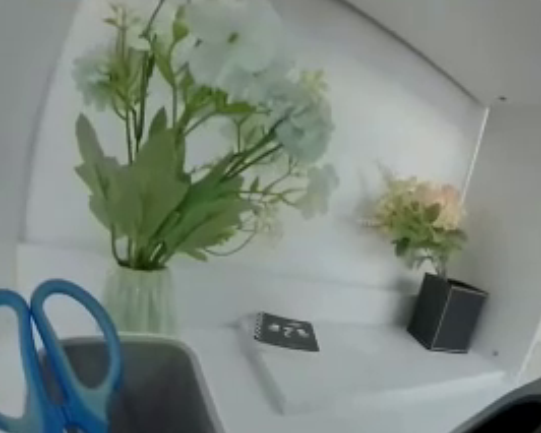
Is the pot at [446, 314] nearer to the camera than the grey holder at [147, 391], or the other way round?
grey holder
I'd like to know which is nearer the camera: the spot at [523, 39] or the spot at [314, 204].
spot at [314, 204]
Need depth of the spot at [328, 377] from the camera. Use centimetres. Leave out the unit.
29.8
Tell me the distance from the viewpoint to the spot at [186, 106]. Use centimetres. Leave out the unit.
16.8
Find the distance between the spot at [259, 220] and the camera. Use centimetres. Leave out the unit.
21.4
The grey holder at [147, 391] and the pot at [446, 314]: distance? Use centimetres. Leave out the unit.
42.8
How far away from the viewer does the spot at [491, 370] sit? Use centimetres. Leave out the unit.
35.0
